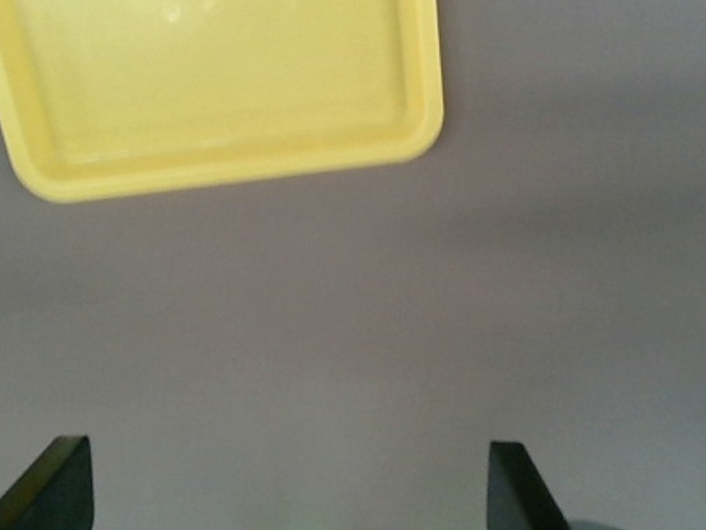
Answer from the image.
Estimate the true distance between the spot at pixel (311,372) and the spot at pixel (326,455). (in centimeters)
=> 9.5 cm
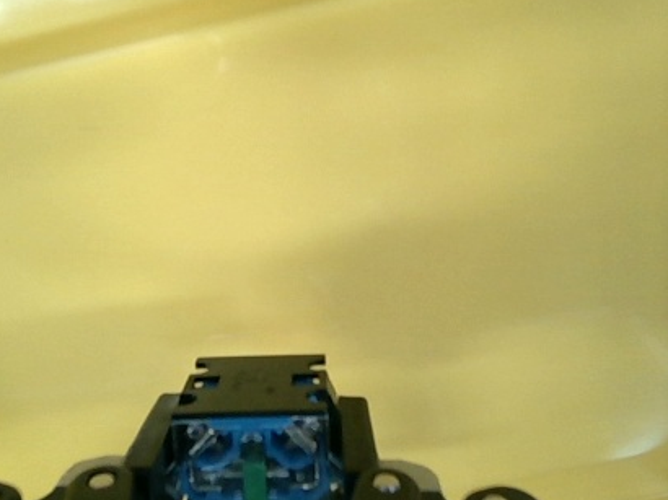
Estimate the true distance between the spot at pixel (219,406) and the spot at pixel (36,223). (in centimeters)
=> 10.9 cm
